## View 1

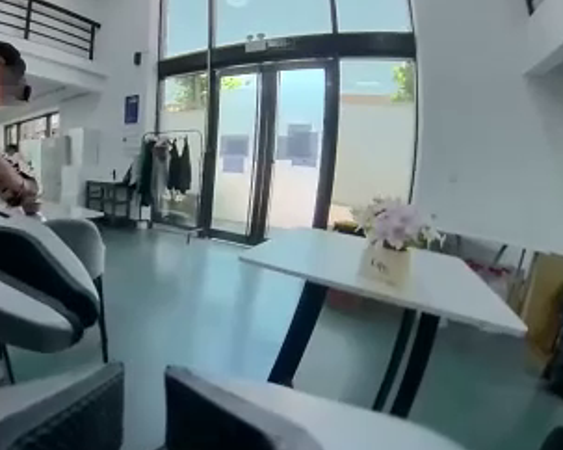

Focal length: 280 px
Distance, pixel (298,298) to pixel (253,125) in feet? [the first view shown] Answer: 7.8
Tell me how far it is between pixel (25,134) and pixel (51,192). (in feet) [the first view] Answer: 6.6
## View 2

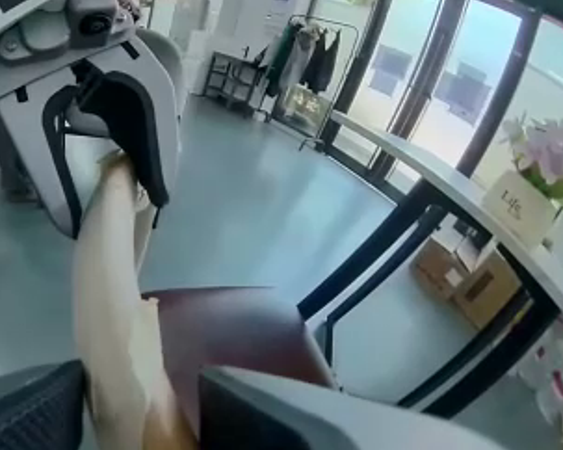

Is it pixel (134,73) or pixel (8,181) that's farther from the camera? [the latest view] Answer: pixel (8,181)
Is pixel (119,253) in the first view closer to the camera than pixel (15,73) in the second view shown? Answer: no
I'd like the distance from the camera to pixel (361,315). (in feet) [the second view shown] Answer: 5.0
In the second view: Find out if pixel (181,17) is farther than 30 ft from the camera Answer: no
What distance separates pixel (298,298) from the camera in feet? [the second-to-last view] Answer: 8.5
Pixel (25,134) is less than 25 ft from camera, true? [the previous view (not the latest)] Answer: yes
